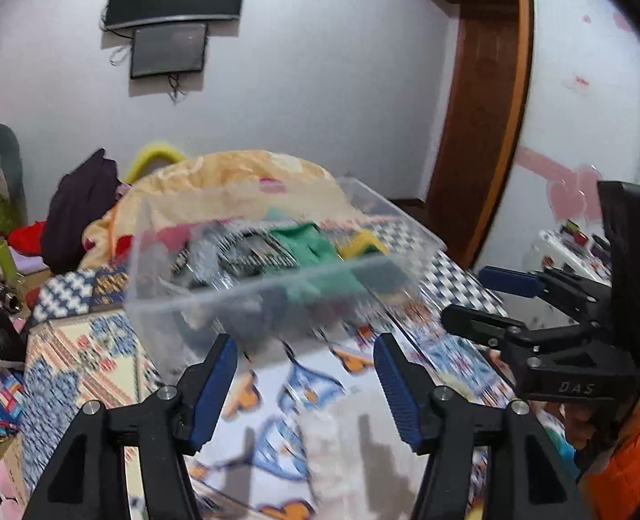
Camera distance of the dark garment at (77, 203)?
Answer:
55.1 cm
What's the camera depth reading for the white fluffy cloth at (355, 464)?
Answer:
12.3 cm
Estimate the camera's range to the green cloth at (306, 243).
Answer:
25.2 cm
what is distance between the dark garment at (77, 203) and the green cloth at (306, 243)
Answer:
76.0 cm
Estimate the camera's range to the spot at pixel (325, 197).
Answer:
34.3 cm
